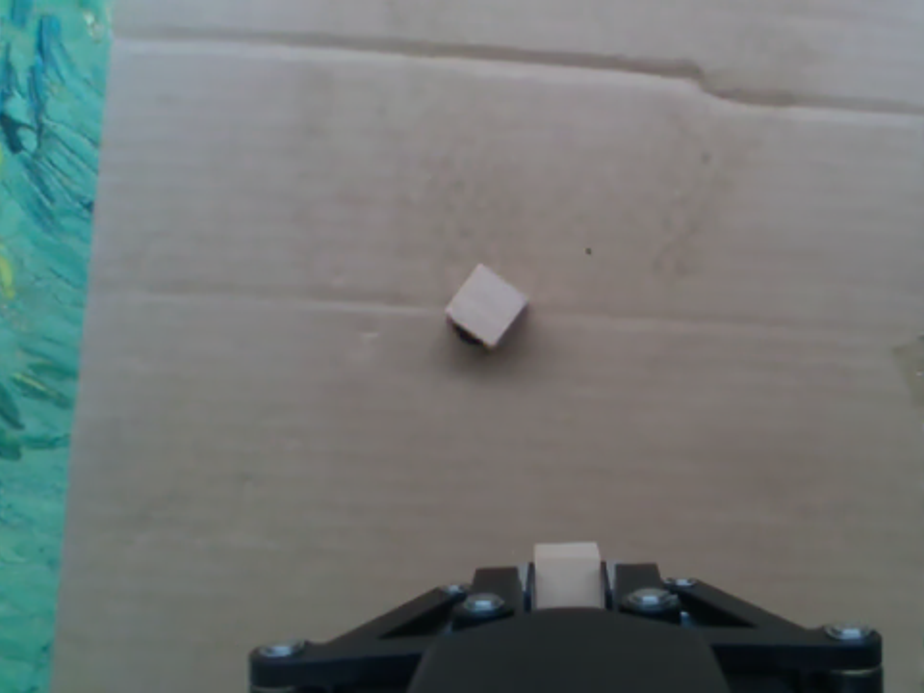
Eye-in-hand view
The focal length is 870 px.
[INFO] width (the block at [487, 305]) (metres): 0.020
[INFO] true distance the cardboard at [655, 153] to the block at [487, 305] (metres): 0.081
